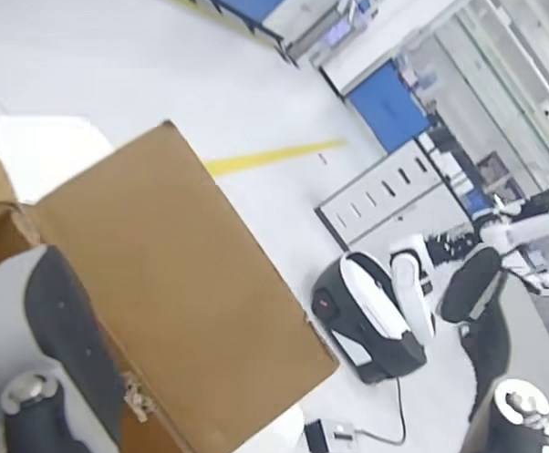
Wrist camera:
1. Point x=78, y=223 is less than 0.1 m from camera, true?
no
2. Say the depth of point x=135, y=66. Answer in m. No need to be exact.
2.3
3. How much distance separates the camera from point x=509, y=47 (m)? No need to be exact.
5.8
